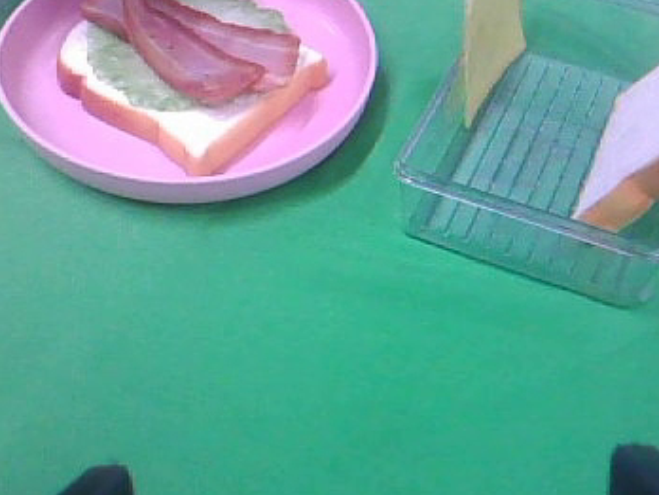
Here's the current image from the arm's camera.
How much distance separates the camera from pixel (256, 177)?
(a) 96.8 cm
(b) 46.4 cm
b
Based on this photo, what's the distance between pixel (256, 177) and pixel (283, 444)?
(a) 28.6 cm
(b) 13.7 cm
b
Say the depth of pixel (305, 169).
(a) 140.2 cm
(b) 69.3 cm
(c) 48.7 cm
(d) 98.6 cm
c
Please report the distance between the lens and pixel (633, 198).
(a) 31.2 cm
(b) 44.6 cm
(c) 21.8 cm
b
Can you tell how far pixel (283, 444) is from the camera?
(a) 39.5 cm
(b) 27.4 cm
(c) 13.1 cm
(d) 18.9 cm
a
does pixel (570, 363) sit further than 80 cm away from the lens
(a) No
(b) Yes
a
